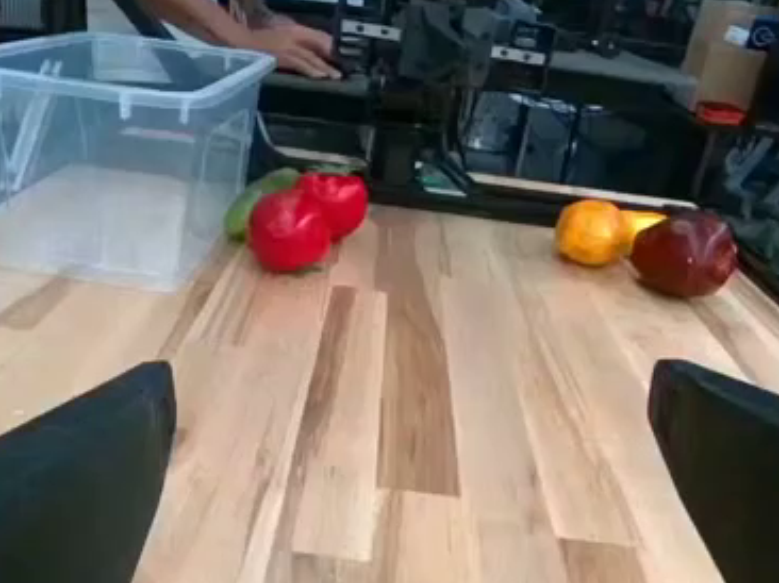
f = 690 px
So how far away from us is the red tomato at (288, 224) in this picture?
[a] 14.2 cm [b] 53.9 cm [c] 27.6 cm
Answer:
b
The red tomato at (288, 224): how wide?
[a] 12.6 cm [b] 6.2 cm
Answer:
b
